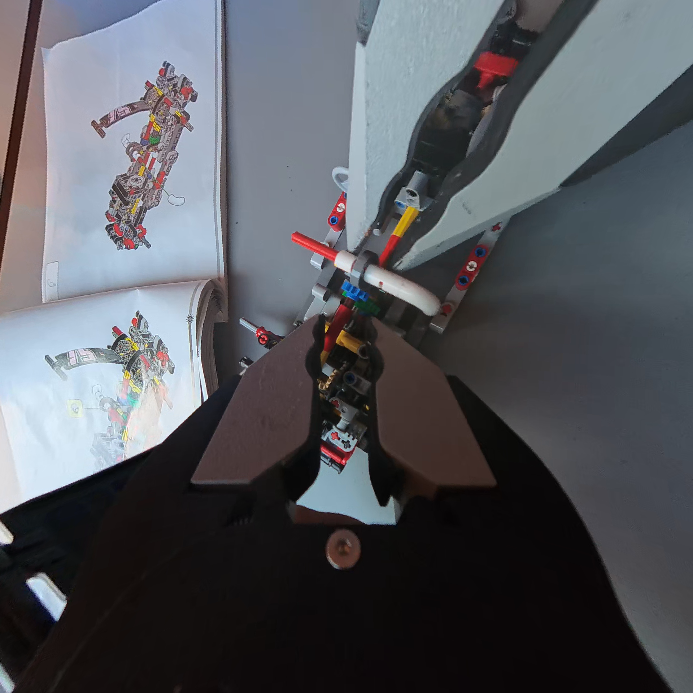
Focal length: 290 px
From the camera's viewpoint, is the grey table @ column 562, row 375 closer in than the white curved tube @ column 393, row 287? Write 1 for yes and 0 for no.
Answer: 0
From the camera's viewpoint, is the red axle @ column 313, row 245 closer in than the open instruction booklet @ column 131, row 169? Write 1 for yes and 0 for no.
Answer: 1
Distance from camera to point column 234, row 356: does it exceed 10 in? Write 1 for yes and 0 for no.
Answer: 0
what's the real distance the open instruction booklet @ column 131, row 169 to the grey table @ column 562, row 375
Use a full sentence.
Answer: Between the open instruction booklet @ column 131, row 169 and the grey table @ column 562, row 375, the distance is 34.3 cm.
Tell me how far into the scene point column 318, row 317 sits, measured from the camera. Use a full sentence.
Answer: Point column 318, row 317 has a depth from the camera of 12.6 cm.
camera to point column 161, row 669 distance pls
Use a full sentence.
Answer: From the lens, point column 161, row 669 is about 3.8 cm away.
